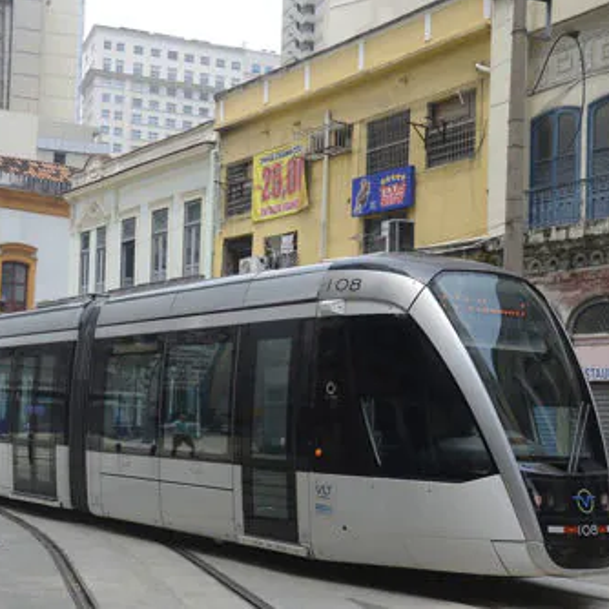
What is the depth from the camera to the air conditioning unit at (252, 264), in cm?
1383.6
